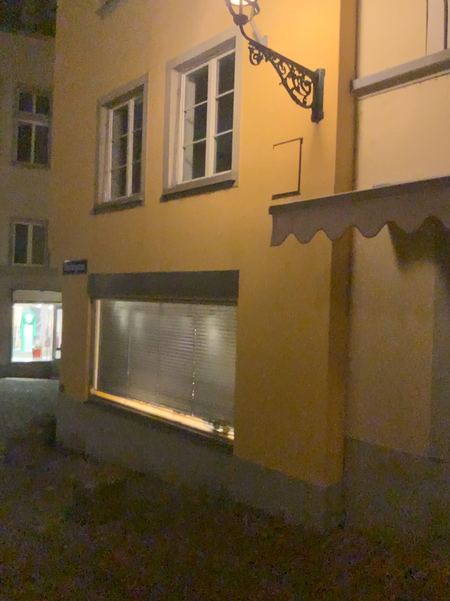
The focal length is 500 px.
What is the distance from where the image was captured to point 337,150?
14.2 feet

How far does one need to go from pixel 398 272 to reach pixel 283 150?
155 cm

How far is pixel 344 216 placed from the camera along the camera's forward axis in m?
2.56

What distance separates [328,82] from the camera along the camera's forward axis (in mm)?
4383

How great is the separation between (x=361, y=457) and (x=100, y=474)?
2.38 meters

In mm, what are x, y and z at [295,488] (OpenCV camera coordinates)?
(632, 1723, 4469)

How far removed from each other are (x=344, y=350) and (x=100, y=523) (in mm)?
2624

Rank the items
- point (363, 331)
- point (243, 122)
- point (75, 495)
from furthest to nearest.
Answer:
1. point (243, 122)
2. point (75, 495)
3. point (363, 331)

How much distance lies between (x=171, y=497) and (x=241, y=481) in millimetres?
698

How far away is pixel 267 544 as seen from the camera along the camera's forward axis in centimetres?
402

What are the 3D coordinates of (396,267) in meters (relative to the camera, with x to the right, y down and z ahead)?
(1.39, -0.21, 4.05)

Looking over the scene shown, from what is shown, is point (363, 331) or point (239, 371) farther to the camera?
point (239, 371)

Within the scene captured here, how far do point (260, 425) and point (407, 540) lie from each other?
154cm

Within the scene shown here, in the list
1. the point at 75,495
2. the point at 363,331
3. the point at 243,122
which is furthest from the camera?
the point at 243,122

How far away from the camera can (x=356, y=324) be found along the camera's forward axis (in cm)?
427

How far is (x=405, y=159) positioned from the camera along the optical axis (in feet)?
13.2

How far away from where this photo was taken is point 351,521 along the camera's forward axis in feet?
13.9

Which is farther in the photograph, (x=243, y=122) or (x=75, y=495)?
(x=243, y=122)

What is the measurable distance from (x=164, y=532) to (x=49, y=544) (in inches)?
36.3

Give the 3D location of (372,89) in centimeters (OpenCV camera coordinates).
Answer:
(124, -170, 420)

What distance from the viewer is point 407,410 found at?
3961mm

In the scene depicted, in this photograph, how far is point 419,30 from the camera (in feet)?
13.1

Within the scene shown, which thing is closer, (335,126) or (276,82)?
(335,126)
